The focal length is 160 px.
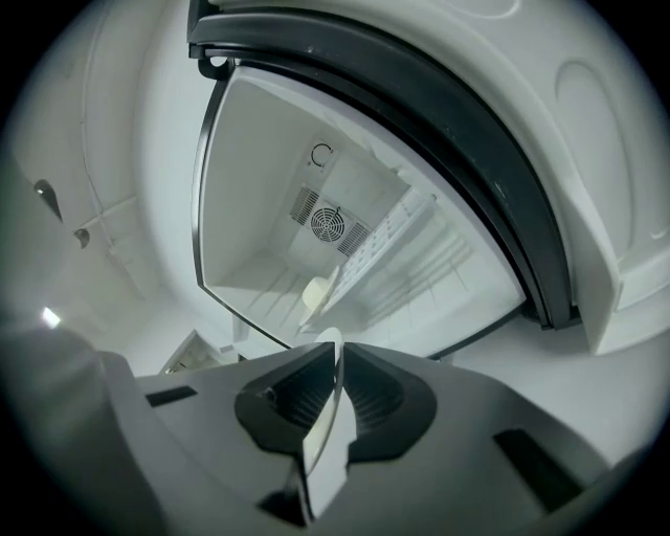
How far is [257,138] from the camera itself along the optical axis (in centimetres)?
16.4

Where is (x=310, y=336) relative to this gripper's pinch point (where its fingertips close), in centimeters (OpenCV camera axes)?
(-6.5, 11.1, 24.0)

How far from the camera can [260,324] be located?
0.30 metres

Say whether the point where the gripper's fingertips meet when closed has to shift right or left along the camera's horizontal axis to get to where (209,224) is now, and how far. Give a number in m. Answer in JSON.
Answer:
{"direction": "left", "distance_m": 0.194}

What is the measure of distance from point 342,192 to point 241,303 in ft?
1.06

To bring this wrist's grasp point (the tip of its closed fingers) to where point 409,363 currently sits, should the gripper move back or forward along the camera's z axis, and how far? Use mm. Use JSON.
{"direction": "back", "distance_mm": 36}

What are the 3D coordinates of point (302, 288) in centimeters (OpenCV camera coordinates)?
(-10.7, 6.1, 42.3)

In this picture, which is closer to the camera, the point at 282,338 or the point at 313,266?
the point at 282,338

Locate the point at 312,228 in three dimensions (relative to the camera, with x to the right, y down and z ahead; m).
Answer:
(-0.070, -0.091, 0.375)

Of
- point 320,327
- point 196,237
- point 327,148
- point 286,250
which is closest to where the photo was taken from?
point 196,237

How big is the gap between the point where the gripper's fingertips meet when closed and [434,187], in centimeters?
14.6

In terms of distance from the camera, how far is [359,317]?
466mm

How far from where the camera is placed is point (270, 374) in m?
0.06

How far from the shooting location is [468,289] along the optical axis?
218mm

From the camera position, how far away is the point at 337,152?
273mm

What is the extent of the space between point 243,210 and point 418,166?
28.5 cm

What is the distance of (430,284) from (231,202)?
0.40 metres

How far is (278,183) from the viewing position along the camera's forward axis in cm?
30.7

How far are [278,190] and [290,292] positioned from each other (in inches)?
9.90

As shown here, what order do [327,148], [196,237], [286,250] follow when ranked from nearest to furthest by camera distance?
1. [196,237]
2. [327,148]
3. [286,250]

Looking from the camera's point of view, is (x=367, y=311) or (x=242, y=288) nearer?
(x=242, y=288)

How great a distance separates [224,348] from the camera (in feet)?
6.18

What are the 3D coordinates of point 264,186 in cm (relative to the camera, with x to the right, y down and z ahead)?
(-14.7, -15.2, 26.7)

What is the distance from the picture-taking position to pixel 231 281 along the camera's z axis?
319mm

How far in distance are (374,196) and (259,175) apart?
0.22 m

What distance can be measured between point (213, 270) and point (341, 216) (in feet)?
0.97

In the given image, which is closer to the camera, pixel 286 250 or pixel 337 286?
pixel 337 286
